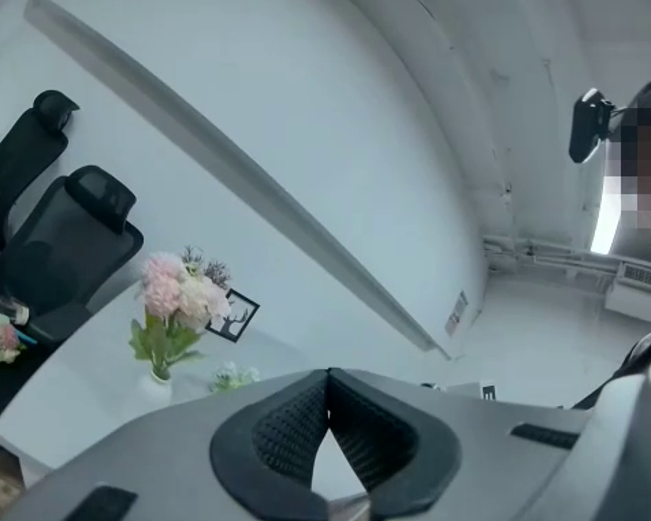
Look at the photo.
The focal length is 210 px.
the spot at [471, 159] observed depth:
1.742 m.
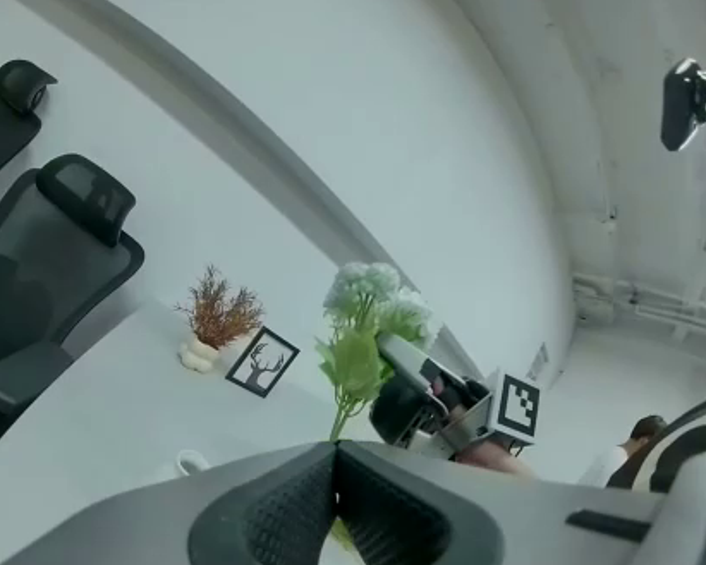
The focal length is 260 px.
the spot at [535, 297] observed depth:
1.895 m.
